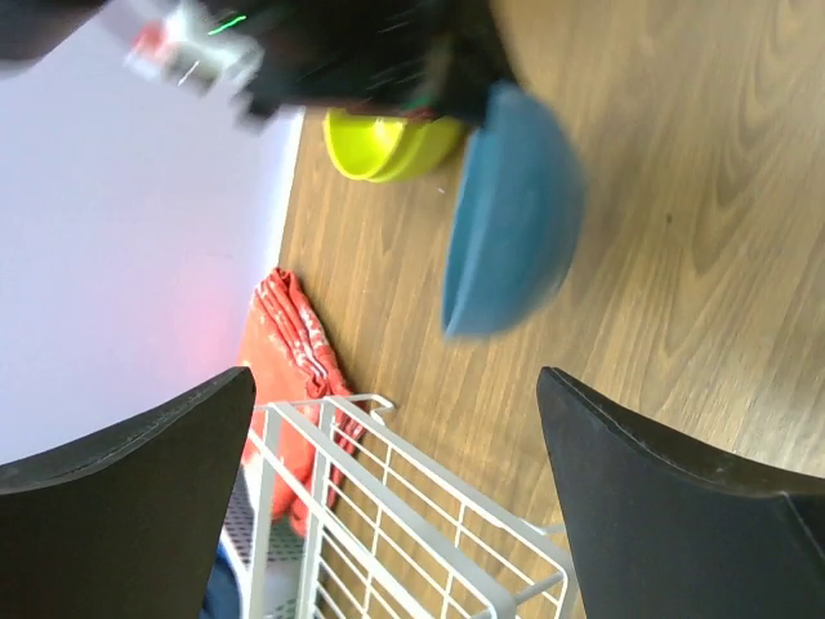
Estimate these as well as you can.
Input: A card covers exactly one half of the image, left or right. Which half must it be if the part of the red cloth near (288, 353) is hidden? Return JSON.
Output: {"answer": "left"}
Input: With the camera held level facing north, which way from centre lies the red cloth near (288, 353), east or west? Return JSON.
Output: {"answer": "west"}
